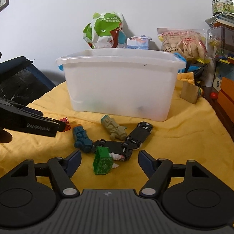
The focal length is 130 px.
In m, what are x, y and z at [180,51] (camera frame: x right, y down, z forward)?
(0.281, -0.288, 0.494)

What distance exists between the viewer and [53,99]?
39.9cm

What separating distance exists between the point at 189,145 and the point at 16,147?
0.339 metres

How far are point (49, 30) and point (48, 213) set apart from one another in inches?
42.89

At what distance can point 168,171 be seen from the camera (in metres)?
0.076

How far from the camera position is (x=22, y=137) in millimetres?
240

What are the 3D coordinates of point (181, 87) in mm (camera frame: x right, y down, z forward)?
(245, -111, 455)

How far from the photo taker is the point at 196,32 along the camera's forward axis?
49.4 cm

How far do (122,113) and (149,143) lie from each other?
107mm

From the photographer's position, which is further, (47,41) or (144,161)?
(47,41)

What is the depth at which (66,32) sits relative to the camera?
74.6 centimetres

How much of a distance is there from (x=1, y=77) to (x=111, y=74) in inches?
18.74

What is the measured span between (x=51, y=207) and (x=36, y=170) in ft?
0.141

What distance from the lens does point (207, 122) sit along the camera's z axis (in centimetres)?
27.0

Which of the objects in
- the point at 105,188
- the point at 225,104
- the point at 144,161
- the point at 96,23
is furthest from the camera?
the point at 96,23

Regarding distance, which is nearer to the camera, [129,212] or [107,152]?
[129,212]

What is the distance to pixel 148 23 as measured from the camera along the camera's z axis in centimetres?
61.7

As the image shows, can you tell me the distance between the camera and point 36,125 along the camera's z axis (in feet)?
0.454

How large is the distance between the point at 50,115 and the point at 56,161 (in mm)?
263

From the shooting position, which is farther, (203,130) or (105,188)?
(203,130)

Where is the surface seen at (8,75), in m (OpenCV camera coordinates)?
(-0.466, -0.186, 0.419)

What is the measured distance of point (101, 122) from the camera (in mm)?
289

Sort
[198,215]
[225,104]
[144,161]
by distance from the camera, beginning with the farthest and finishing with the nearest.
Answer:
[225,104]
[144,161]
[198,215]
